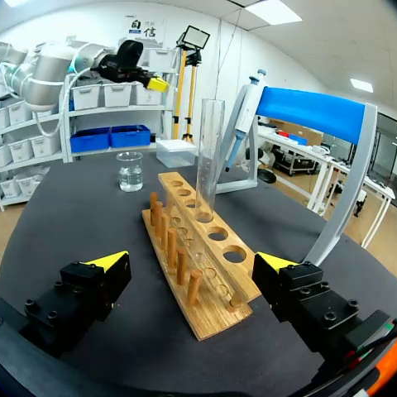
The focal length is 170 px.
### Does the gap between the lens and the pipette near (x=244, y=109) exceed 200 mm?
yes

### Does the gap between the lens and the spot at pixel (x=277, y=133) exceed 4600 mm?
no

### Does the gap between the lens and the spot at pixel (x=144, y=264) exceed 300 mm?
no

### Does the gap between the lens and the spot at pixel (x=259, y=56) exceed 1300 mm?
yes

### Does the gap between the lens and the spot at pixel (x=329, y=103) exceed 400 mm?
no

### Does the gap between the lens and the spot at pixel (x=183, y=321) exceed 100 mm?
yes

